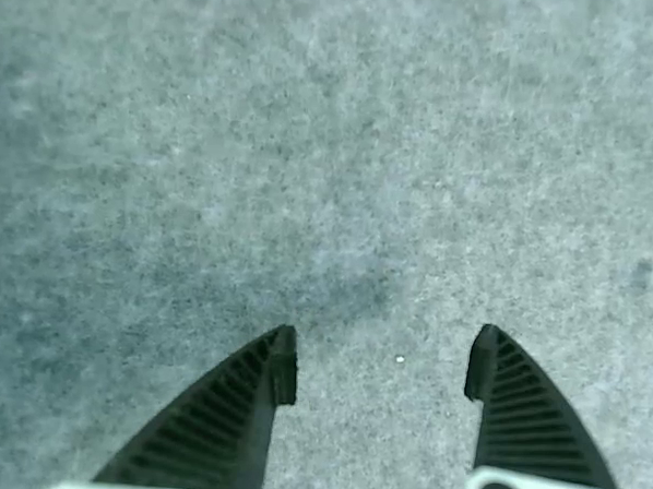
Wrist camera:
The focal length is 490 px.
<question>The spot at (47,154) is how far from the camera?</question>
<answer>5.7 inches</answer>
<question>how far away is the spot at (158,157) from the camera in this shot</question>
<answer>5.8 inches</answer>
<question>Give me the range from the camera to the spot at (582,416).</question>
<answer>6.2 inches</answer>
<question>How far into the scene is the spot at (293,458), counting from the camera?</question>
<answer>5.9 inches</answer>
